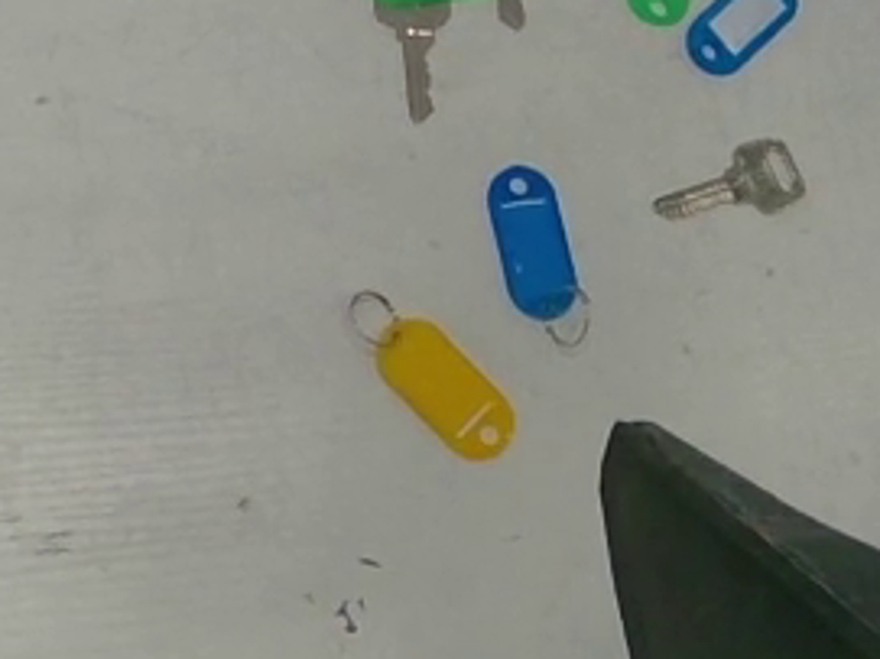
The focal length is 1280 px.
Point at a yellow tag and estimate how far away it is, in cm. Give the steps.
Position in the image: (433, 378)
Opposite edges: (389, 329), (502, 449)
Size in the image = √((502 − 389)² + (449 − 329)²) = 165 px
Real size ≈ 4.8 cm
Depth = focal length × real size ÷ size in the image = 1280 × 4.8 ÷ 165 = 37.2 cm
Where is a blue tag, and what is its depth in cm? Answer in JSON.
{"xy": [758, 4], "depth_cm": 42.6}
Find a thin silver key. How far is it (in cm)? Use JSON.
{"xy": [767, 183], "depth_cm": 41.0}
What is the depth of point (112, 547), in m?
0.35
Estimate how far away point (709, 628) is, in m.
0.11
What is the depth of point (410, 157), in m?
0.39
